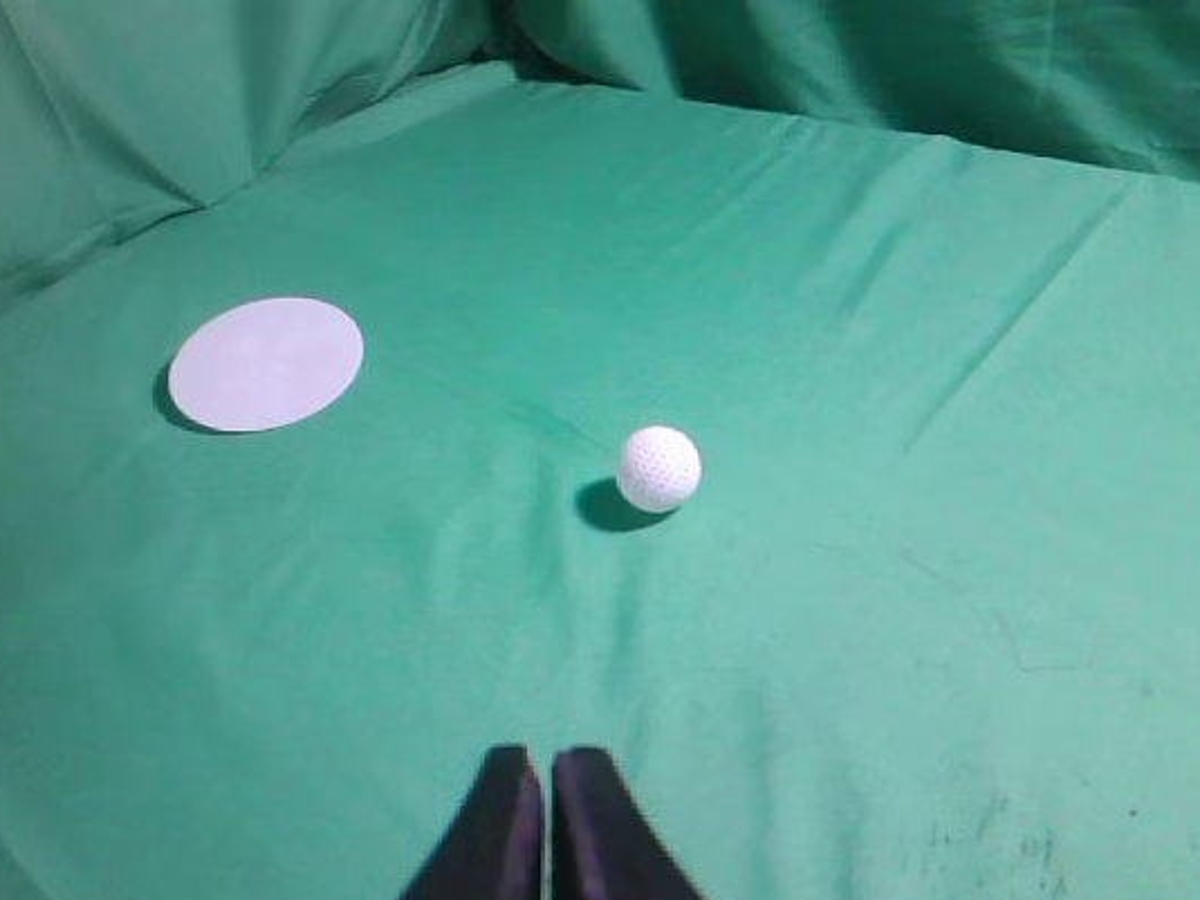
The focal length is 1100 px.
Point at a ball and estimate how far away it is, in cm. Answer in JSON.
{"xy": [658, 467], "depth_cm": 51.1}
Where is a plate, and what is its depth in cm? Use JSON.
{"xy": [270, 362], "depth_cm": 68.9}
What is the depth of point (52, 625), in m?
0.555
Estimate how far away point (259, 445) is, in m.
0.641
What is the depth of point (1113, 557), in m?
0.463
